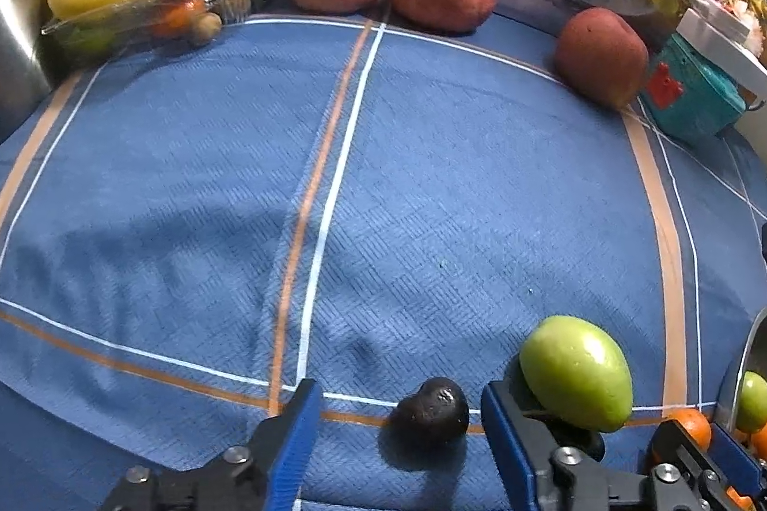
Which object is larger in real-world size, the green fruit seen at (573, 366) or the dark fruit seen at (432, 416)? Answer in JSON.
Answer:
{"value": "green fruit"}
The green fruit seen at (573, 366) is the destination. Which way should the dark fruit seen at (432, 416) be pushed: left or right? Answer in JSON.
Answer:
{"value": "right"}
